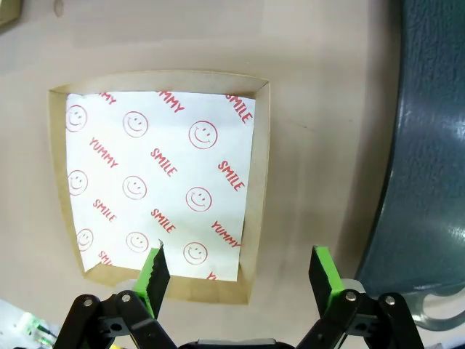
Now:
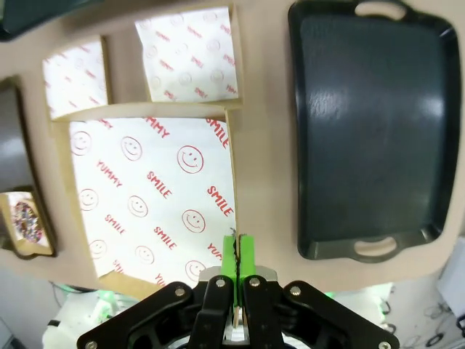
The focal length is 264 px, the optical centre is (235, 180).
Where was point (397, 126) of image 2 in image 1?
out of view
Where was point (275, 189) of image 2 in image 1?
[317, 186]
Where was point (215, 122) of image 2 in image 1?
moved
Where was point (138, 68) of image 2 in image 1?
out of view
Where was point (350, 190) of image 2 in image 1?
[449, 207]
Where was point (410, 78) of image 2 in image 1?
out of view
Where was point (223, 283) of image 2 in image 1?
on the gripper
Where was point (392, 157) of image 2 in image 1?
out of view
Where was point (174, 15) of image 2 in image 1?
out of view
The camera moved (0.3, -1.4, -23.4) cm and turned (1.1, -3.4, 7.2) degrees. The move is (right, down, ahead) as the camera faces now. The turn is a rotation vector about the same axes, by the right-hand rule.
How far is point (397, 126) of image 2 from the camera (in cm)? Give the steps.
In image 1: out of view, so can't triangulate
Depth by eye ~ 34.3 cm
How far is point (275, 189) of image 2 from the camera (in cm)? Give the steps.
In image 1: (317, 186)
Lens distortion: small
Without the rotation = (317, 186) rotated by (-1.1, 3.4, -7.2) degrees = (335, 180)
Disparity in x = 335 - 275 = 60 px
Pixels from centre = 335 - 235 = 100 px
Depth = (focal length * move right - pixels from centre * move ahead) / disparity = (264 * 0.3 - 100 * (-23.4)) / 60 = (79.2 - (-2340)) / 60 = 2419.2 / 60 = 40.3 cm
